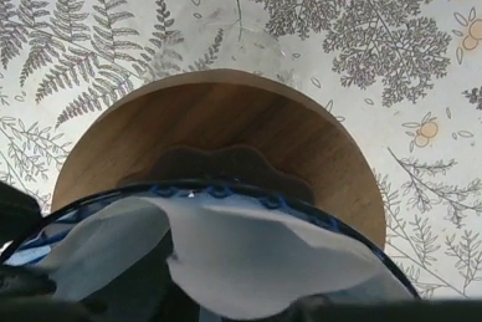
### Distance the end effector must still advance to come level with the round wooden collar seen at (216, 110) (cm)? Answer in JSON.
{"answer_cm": 1.0}

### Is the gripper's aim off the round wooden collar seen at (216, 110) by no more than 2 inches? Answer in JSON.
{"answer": true}

